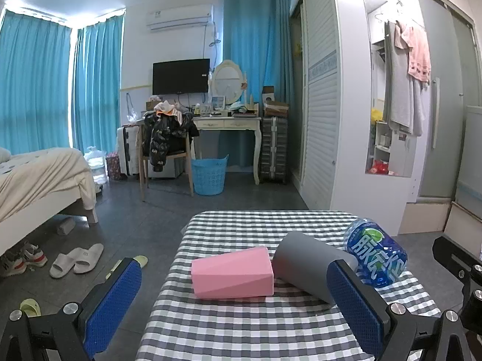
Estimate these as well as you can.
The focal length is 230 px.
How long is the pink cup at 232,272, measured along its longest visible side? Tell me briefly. Roughly 3.7 inches at its longest.
